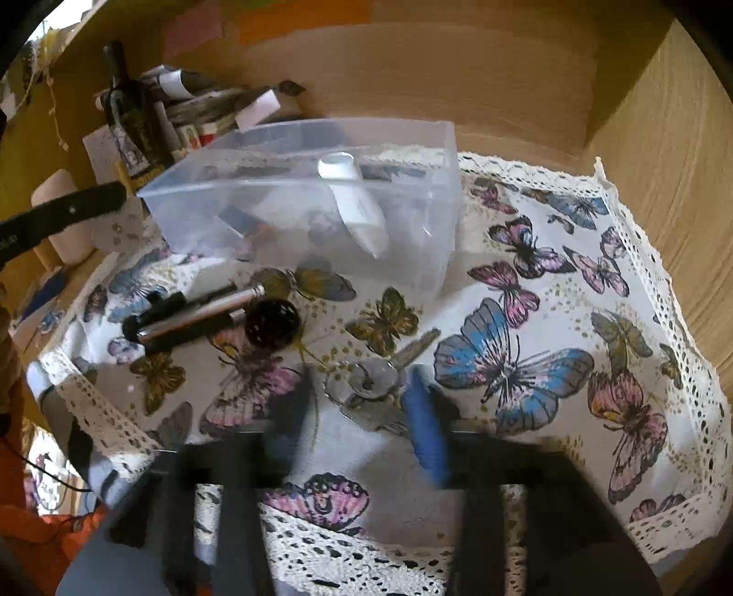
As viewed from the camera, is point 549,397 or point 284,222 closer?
point 549,397

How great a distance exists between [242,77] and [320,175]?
0.960 feet

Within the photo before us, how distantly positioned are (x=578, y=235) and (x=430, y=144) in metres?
0.176

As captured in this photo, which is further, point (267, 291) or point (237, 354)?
point (267, 291)

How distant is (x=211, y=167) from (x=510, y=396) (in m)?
0.344

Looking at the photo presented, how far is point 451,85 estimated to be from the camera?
0.280 m

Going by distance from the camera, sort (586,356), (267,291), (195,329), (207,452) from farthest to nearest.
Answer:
(267,291) → (195,329) → (586,356) → (207,452)

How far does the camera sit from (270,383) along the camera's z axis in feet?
0.478

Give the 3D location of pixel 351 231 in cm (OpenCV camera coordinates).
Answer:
(-0.5, -4.3, 16.3)

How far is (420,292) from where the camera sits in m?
0.181

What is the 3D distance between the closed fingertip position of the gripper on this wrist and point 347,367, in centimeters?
2.2

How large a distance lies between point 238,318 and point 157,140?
323mm

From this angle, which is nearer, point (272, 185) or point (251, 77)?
point (272, 185)

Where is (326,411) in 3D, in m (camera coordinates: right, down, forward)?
(-0.017, 0.054, 0.134)

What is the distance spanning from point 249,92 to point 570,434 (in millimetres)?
473

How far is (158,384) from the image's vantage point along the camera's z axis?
0.144 metres

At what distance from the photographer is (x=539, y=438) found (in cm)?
10.9

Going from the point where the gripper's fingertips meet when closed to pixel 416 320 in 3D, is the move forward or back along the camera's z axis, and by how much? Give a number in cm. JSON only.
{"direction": "forward", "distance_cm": 3.8}

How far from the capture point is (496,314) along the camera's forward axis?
165 millimetres

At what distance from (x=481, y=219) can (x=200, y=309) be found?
0.239m

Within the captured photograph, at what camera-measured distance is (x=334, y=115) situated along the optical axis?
0.353m

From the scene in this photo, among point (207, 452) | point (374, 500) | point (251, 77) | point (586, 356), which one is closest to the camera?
point (207, 452)

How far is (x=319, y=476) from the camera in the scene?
0.111m

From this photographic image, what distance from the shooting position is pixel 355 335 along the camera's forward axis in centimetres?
16.4

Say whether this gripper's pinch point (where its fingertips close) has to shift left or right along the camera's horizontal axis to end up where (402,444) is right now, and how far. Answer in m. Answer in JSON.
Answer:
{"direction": "right", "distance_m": 0.019}

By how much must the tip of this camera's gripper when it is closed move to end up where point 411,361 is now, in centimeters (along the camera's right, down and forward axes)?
(2.7, -0.5, 2.1)

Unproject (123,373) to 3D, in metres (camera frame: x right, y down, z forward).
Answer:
(-0.171, 0.050, 0.148)
